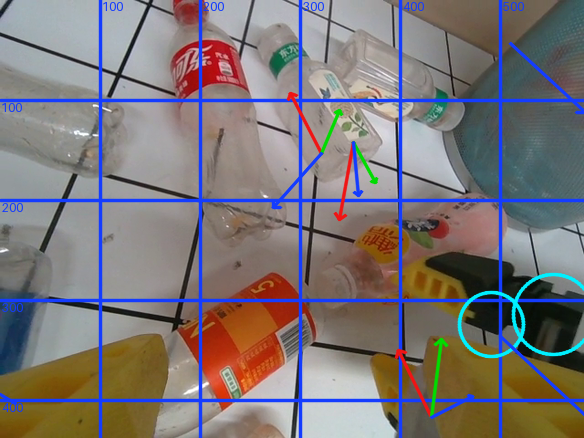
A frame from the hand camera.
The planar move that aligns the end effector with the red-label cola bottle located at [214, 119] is 0.06 metres left and 0.02 metres up.
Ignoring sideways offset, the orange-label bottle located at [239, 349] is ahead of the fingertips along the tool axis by 0.09 metres.
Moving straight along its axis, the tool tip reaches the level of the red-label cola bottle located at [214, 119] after 0.21 metres.
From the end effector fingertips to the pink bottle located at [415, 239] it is 0.22 metres.
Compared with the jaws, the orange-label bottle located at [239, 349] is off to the left.
